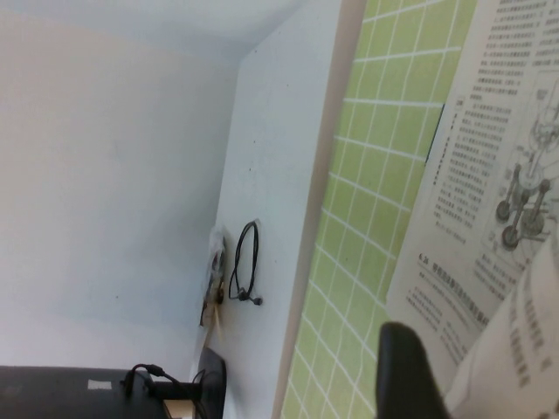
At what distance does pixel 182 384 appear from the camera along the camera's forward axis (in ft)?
3.149

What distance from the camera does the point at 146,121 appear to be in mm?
1266

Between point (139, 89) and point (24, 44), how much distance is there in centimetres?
26.0

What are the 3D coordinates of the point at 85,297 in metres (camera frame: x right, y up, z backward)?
(-0.477, -0.189, -1.325)

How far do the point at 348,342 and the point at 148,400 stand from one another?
0.553 metres

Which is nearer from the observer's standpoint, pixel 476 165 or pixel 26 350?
pixel 476 165

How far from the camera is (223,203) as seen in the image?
1.157 meters

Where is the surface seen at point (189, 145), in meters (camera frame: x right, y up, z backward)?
(-0.213, 0.186, -1.291)

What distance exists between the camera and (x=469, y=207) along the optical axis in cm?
31.4

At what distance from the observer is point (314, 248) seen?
596 millimetres

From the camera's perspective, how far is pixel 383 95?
48.8cm

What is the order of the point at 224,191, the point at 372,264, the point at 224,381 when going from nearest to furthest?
the point at 372,264
the point at 224,381
the point at 224,191

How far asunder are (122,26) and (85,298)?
65.4 centimetres

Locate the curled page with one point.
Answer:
(524, 350)

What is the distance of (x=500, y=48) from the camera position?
312 mm

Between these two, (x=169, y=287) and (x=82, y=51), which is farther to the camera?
(x=169, y=287)

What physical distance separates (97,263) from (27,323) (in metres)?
0.223

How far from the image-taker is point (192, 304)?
138.0cm
